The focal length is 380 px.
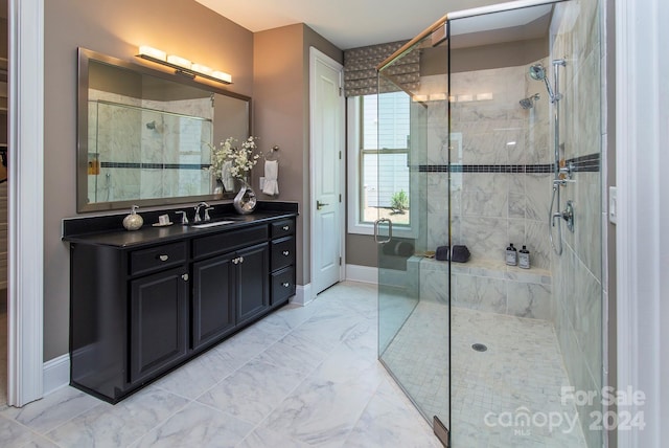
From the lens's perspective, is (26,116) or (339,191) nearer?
(26,116)

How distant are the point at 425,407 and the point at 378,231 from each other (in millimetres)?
1325

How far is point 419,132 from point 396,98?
341mm

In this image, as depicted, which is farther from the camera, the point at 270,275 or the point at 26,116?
the point at 270,275

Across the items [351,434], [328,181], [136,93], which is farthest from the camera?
[328,181]

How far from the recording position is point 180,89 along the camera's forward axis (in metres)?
2.97

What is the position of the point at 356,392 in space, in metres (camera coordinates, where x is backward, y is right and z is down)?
(-2.17, 0.13, 0.96)

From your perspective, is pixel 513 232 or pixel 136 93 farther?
pixel 513 232

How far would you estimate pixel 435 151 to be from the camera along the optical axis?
10.6 feet

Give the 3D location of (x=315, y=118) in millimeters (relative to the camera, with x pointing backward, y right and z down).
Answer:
(-3713, -189, -1028)

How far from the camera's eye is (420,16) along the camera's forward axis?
132 inches

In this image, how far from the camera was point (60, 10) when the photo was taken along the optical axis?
213 centimetres

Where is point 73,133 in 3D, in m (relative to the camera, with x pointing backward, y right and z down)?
(-2.23, -1.53, -0.53)

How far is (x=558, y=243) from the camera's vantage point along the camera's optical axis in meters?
2.65

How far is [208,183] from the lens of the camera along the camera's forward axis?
327 cm

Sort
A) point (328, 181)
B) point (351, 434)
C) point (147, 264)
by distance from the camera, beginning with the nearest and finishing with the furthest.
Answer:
point (351, 434)
point (147, 264)
point (328, 181)

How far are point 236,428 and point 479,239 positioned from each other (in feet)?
8.90

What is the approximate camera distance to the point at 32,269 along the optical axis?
201cm

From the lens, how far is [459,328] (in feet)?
9.05

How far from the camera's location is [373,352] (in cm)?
266

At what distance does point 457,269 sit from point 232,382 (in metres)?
2.17

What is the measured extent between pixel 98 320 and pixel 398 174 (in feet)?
7.57

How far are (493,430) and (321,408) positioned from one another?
0.85 meters
